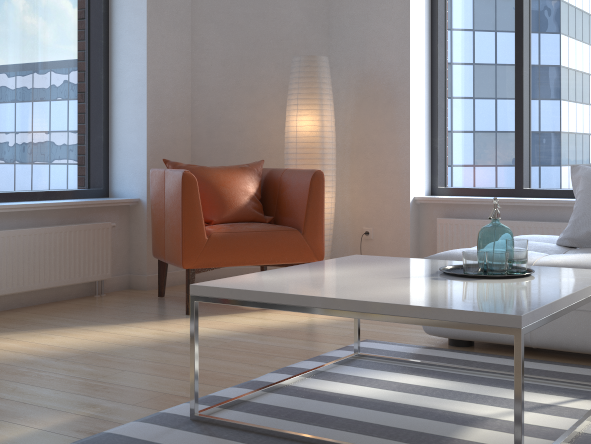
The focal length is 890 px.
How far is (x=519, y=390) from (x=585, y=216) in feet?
7.14

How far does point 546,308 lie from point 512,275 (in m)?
0.54

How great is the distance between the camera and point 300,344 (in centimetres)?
412

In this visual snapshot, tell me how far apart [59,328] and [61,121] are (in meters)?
1.77

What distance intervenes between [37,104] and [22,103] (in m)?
0.12

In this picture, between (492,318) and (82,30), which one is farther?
(82,30)

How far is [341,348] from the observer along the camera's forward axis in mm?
3991

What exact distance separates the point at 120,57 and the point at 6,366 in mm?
2770

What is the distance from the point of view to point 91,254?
5500mm

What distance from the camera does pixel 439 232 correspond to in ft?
19.7

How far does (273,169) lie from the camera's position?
18.6 ft

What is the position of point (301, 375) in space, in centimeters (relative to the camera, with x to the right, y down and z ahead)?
(2, 58, 341)

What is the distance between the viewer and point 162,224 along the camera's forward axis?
5243mm

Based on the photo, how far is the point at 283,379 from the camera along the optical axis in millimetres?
3336

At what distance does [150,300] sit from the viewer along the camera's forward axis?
543 cm

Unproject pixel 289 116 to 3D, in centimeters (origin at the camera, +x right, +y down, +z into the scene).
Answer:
(-4, -71, 589)

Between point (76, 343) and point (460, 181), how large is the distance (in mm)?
3210

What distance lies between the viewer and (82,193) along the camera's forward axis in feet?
19.1

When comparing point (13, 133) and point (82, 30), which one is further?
point (82, 30)

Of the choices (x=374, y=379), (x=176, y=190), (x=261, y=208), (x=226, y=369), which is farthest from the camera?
(x=261, y=208)

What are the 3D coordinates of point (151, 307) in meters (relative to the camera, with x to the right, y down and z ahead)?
(-0.83, 0.49, 5.17)

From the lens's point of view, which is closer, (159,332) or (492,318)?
(492,318)

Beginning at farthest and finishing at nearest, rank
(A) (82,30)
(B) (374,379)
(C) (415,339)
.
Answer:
(A) (82,30)
(C) (415,339)
(B) (374,379)
